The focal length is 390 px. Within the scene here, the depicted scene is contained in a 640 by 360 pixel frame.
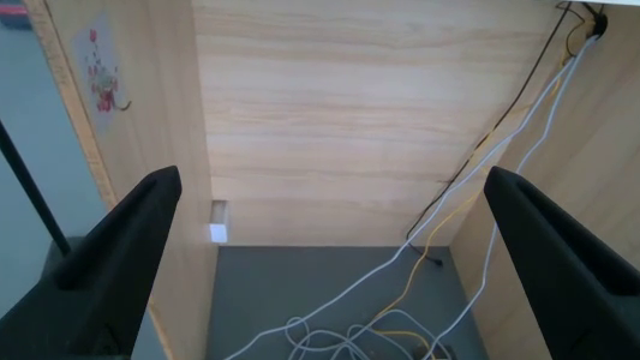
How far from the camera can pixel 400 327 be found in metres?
1.11

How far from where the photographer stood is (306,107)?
90.0 centimetres

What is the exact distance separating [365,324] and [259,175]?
49.8 centimetres

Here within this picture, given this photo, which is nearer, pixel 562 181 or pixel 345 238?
pixel 562 181

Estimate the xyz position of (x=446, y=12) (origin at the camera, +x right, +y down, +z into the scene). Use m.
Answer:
(0.238, -0.315, 0.793)

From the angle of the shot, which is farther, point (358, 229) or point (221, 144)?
point (358, 229)

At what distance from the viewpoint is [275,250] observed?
121.4 centimetres

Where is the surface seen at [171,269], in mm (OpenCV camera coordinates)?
(-221, 134, 596)

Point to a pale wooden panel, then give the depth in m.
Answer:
[332, 127], 0.949 m

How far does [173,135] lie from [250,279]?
64.9 centimetres

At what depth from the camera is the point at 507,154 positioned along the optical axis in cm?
104.7

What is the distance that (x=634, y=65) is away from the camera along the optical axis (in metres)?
0.74

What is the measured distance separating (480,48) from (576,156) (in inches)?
11.52

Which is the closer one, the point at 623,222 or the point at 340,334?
the point at 623,222

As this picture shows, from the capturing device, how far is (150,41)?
0.47 meters

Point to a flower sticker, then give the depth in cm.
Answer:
[103, 79], 33.1 cm

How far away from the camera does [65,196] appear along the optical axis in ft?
4.54

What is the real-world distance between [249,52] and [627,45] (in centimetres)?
68.4

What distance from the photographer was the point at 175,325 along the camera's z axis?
647 millimetres
